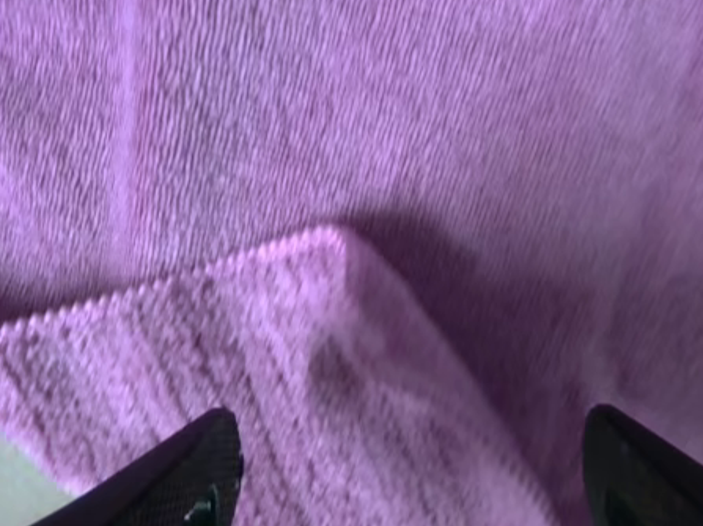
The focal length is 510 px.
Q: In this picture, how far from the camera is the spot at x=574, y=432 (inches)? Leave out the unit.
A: 4.2
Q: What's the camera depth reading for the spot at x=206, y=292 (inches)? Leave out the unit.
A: 4.6
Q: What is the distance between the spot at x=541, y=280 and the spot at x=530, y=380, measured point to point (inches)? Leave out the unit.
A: 0.9
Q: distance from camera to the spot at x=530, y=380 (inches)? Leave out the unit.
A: 4.2
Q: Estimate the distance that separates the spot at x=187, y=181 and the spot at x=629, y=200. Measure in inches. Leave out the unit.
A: 3.7
